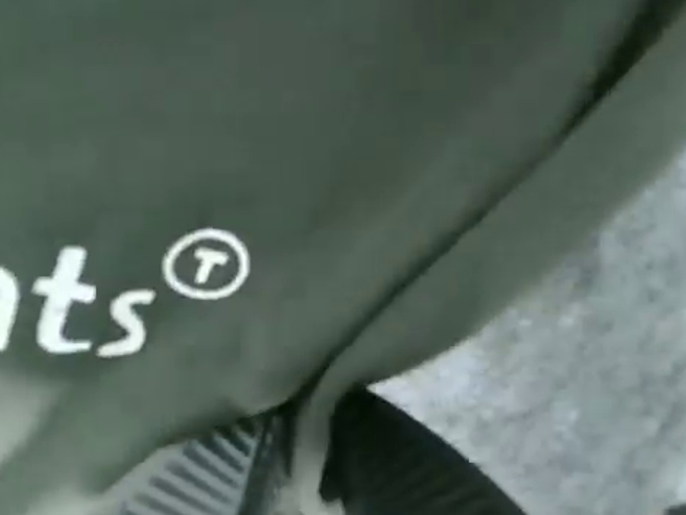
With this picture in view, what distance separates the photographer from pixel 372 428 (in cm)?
10.9

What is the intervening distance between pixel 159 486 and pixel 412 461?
0.04 m

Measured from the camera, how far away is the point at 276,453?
109 mm

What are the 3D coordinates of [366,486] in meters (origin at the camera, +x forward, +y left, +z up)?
(0.096, -0.003, -0.033)

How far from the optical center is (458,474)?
0.10m

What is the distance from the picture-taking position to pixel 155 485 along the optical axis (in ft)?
0.31

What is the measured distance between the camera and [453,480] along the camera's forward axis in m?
0.10

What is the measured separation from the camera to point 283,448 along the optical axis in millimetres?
114

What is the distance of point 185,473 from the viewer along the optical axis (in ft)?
0.31

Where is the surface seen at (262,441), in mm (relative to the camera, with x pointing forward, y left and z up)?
(106, 13, -30)

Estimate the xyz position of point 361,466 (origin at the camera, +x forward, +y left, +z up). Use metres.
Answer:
(0.100, -0.003, -0.032)

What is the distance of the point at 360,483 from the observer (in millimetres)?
97

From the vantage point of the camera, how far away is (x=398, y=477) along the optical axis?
96 millimetres
